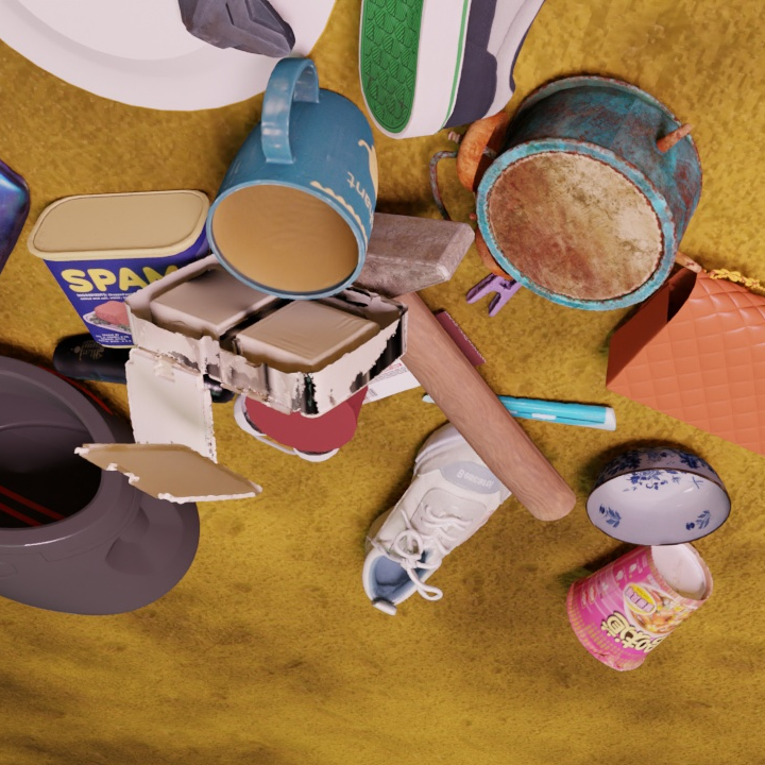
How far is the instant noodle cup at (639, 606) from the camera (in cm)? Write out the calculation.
Edge pixels: (584, 647), (689, 543)
Physical span across the line of sight ≈ 13.5 cm
Apparent span = √((689 − 584)² + (647 − 543)²) = 148 px
Focal length ≈ 970 px
Distance from the camera = focal length × physical span ÷ apparent span = 970 × 13.5 ÷ 148 = 88.5 cm
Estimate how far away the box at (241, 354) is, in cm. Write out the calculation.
Edge pixels: (124, 304), (367, 386)
Physical span across the line of sight ≈ 14.5 cm
Apparent span = √((367 − 124)² + (386 − 304)²) = 256 px
Distance from the camera = focal length × physical span ÷ apparent span = 970 × 14.5 ÷ 256 = 54.9 cm
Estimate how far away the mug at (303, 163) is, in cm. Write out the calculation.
Edge pixels: (294, 57), (294, 299)
Physical span across the line of sight ≈ 13.3 cm
Apparent span = 299 − 57 = 242 px
Distance from the camera = focal length × physical span ÷ apparent span = 970 × 13.3 ÷ 242 = 53.3 cm
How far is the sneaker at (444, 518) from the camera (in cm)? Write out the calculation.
Edge pixels: (476, 454), (373, 606)
Physical span across the line of sight ≈ 15.7 cm
Apparent span = √((476 − 373)² + (606 − 454)²) = 184 px
Distance from the camera = focal length × physical span ÷ apparent span = 970 × 15.7 ÷ 184 = 82.8 cm
